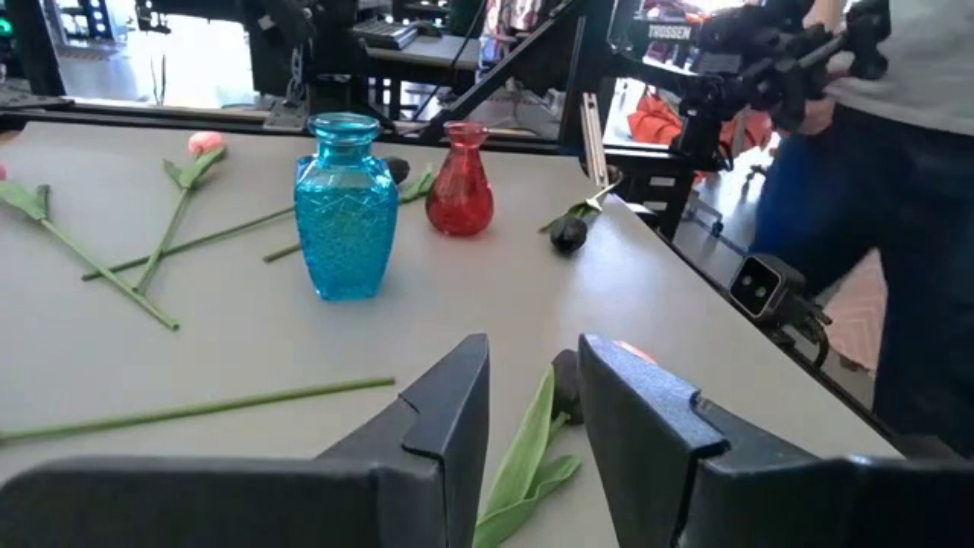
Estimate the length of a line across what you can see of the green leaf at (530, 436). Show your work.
Actual span ≈ 7.0 cm
Edge pixels: (503, 506), (553, 378)
Apparent span = √((553 − 503)² + (506 − 378)²) = 137 px
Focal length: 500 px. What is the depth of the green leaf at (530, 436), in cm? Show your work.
Distance = focal length × actual span ÷ apparent span = 500 × 7.0 ÷ 137 = 25.5 cm
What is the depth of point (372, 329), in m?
0.35
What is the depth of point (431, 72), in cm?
119.8
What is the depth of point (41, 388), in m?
0.26
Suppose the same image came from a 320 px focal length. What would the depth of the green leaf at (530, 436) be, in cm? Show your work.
Distance = focal length × actual span ÷ apparent span = 320 × 7.0 ÷ 137 = 16.4 cm
